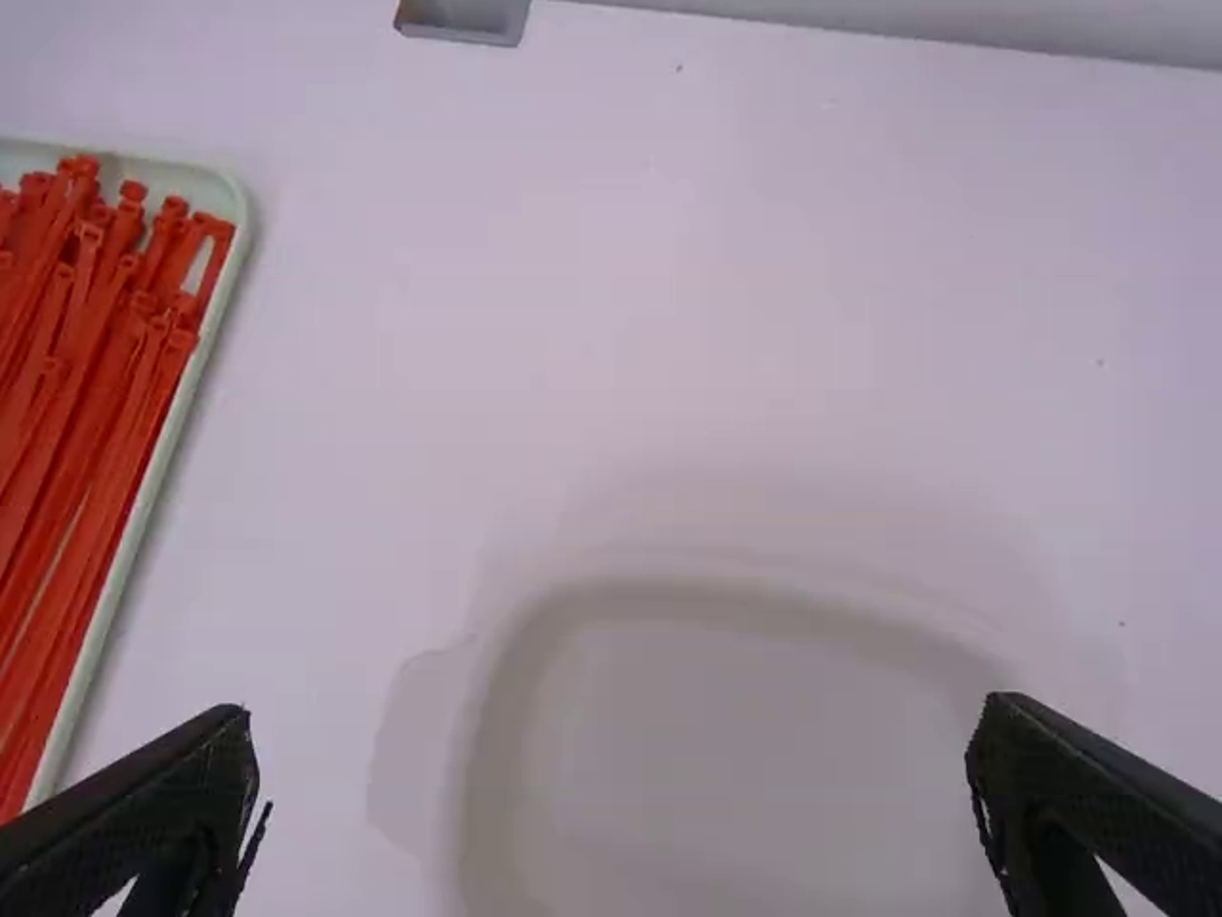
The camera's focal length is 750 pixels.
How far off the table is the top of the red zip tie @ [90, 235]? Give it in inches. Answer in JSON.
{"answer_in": 0.7}
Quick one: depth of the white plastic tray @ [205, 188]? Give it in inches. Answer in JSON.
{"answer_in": 13.4}
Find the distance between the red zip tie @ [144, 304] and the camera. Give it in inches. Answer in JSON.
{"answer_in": 12.6}
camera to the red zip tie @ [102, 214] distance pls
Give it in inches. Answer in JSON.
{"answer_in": 13.1}
